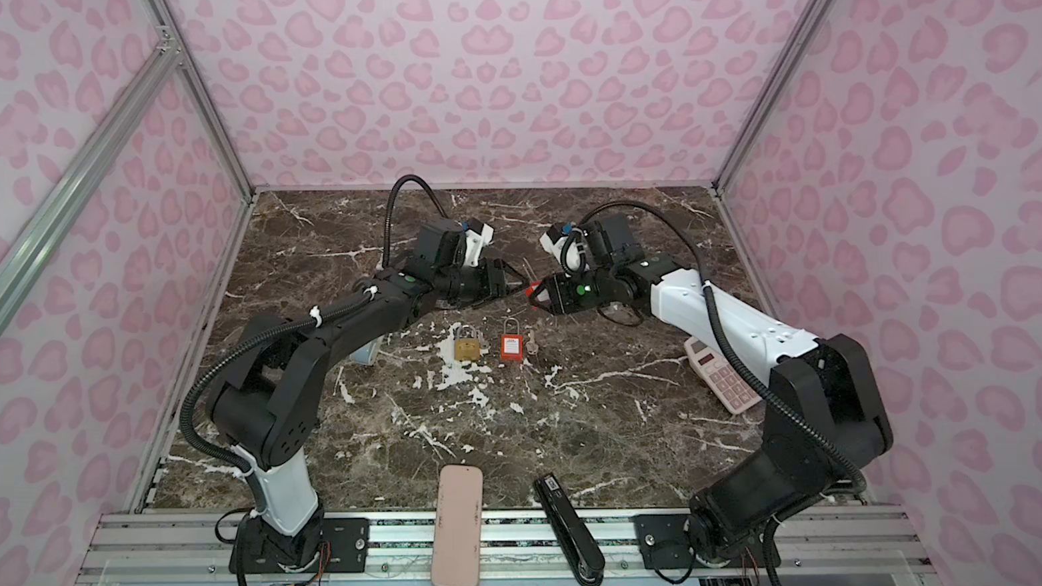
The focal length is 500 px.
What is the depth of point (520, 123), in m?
1.131
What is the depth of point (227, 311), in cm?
101.4
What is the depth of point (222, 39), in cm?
96.7
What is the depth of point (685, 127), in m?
1.140
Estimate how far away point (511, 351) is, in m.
0.939
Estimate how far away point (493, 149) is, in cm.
117.9
